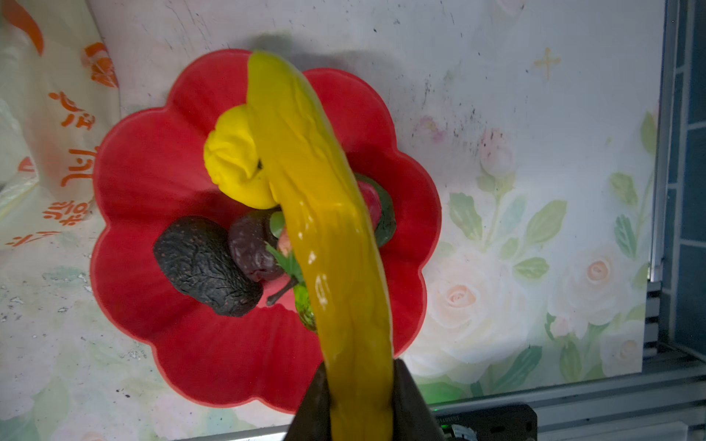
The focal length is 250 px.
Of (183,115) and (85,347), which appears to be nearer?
(183,115)

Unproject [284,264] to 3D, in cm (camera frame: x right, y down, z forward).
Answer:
(-4.7, 2.1, 15.7)

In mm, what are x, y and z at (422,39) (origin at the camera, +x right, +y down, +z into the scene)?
(58, -161, 224)

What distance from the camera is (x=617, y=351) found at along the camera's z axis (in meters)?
0.28

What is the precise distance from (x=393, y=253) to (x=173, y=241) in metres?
0.17

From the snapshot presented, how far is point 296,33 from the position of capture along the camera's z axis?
0.709ft

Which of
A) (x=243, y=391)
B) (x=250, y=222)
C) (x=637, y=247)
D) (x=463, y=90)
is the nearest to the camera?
(x=250, y=222)

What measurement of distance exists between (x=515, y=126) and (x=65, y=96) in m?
0.37

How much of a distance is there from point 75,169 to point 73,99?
48 mm

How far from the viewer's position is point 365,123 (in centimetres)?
19.0

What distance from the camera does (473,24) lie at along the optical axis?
0.23 metres

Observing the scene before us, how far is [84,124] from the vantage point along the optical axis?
190 mm

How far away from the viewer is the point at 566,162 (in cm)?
24.6

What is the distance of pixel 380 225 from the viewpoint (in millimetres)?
185

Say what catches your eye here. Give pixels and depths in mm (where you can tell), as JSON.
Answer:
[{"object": "red plate", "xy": [153, 153], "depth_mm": 183}, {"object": "banana", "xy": [324, 229]}]

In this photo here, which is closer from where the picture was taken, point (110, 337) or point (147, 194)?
point (147, 194)

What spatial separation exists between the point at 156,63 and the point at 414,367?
1.165 ft

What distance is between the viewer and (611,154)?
0.25 m
